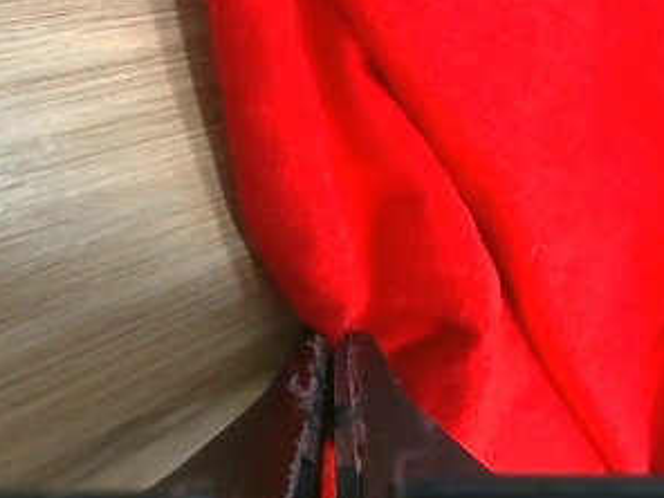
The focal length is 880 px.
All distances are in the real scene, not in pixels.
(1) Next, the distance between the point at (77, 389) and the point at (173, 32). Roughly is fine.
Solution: around 2 in
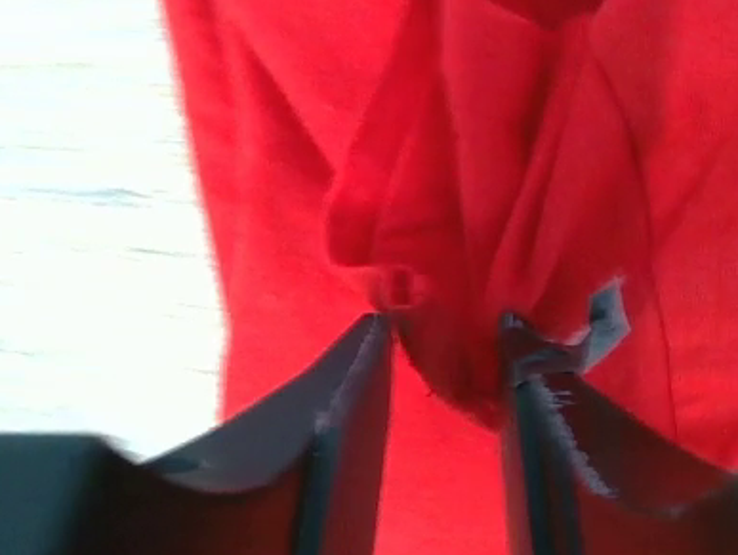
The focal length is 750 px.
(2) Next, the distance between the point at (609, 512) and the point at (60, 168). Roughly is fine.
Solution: around 8 in
